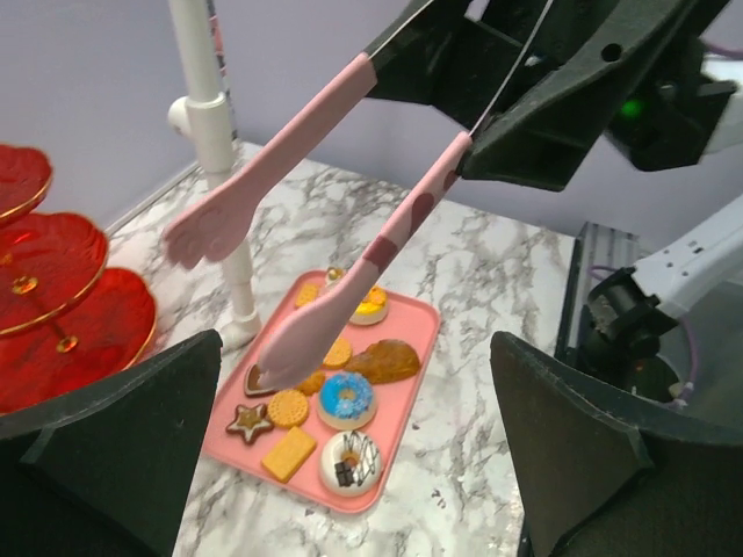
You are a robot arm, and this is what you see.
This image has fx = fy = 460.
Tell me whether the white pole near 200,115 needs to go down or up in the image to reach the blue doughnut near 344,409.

Down

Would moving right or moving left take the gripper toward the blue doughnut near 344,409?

Left

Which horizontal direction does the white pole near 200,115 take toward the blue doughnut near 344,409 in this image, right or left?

Right

